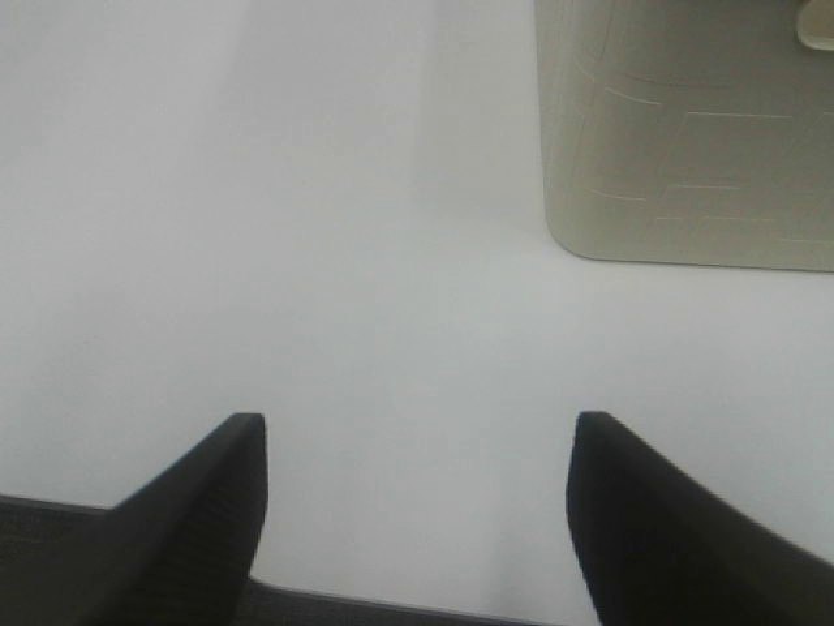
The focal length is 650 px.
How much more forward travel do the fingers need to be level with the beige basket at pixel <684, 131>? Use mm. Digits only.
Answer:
212
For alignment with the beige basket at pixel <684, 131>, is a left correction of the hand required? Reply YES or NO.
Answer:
NO
